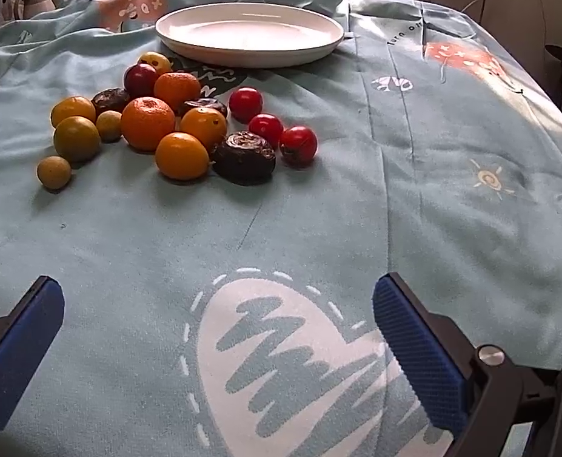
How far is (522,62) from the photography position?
1101 millimetres

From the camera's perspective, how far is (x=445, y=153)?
0.306 m

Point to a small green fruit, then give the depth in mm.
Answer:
(54,172), 236 mm

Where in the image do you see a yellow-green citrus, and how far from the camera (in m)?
(77, 138), 0.253 m

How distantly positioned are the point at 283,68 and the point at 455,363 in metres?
0.395

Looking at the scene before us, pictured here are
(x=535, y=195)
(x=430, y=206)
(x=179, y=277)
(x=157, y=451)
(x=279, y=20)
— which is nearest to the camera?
(x=157, y=451)

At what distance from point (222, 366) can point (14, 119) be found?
0.340 m

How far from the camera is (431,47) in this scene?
1.623ft

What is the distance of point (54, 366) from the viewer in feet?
0.480

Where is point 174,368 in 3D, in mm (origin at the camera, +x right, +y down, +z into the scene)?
(-46, 65, 158)

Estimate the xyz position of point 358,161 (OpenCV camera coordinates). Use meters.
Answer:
(0.061, -0.050, 0.282)

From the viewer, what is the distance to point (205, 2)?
1.821 ft

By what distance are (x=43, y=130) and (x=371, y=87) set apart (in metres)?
0.354

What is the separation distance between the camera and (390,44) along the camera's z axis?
19.86 inches

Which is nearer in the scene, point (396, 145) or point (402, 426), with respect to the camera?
point (402, 426)

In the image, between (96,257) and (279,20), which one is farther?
(279,20)

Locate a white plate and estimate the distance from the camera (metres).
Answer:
(249,34), 0.482 metres

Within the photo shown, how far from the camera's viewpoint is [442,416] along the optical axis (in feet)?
0.246

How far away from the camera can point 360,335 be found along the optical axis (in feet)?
0.600

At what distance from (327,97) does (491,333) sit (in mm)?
273

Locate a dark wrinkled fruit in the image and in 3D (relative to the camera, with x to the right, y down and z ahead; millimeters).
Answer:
(244, 157), at (-26, -50, 261)
